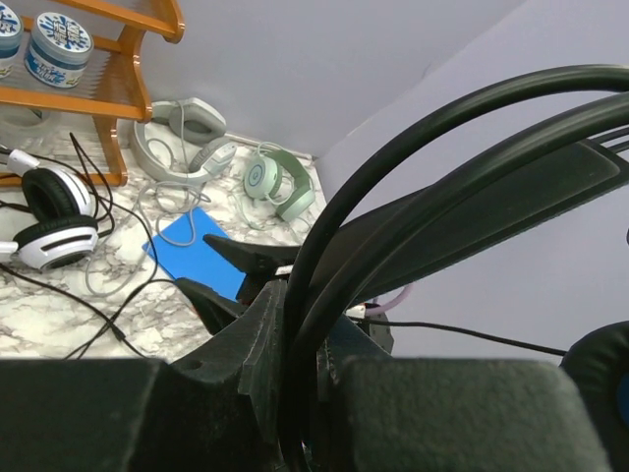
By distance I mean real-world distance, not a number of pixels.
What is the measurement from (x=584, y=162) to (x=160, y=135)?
0.84m

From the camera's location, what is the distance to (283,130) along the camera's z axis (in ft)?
3.34

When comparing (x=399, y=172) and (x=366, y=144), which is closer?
(x=399, y=172)

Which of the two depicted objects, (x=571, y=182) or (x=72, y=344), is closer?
(x=571, y=182)

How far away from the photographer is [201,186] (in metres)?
0.83

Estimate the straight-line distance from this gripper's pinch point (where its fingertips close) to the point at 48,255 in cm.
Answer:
50.0

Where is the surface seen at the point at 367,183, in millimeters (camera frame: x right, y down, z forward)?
(13, -15, 101)

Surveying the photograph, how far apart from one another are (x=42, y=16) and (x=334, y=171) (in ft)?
2.64

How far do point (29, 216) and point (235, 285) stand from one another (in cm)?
35.7

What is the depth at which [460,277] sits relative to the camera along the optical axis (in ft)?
2.93

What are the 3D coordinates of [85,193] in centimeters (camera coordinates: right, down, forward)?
(-34.0, -7.0, 56.0)

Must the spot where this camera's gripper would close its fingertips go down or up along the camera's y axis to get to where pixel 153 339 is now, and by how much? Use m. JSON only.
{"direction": "down", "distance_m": 0.145}

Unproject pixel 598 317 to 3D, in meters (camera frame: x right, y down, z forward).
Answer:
(0.518, 0.141, 0.704)

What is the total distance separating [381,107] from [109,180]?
0.70m

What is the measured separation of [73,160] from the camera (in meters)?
0.66

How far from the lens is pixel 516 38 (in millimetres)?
824

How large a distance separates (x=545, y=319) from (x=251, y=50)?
30.94 inches

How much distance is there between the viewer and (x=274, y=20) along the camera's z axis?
0.69 metres

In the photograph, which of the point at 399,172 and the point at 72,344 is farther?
the point at 399,172

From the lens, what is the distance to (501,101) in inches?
3.73

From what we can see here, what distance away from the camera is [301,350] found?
91 millimetres

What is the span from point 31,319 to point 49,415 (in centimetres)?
63.1

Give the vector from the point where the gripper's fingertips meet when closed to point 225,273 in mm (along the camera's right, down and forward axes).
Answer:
(-178, 47, 620)

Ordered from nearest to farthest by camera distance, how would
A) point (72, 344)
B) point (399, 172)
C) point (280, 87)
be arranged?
1. point (72, 344)
2. point (280, 87)
3. point (399, 172)

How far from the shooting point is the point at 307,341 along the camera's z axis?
3.57 inches

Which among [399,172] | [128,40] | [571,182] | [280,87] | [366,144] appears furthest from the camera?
[366,144]

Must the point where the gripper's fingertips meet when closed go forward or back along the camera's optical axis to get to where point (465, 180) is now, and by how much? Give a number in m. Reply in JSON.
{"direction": "back", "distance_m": 0.066}
